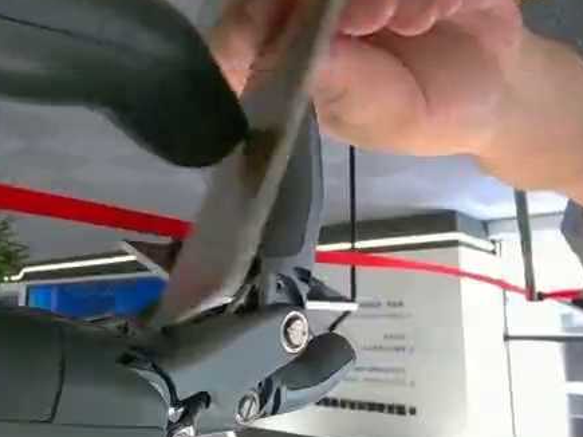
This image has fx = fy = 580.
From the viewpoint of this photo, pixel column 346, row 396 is 519.0 centimetres away.
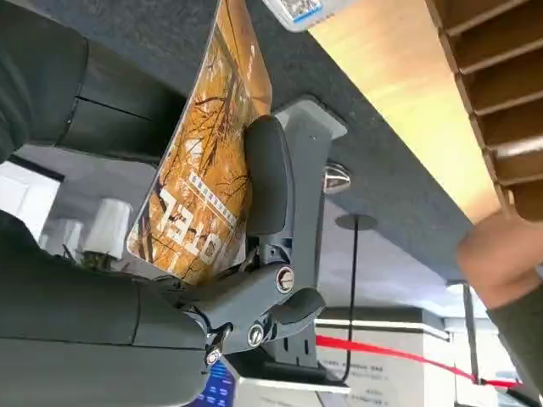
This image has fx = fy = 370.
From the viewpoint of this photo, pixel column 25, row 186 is 233.2 centimetres away.
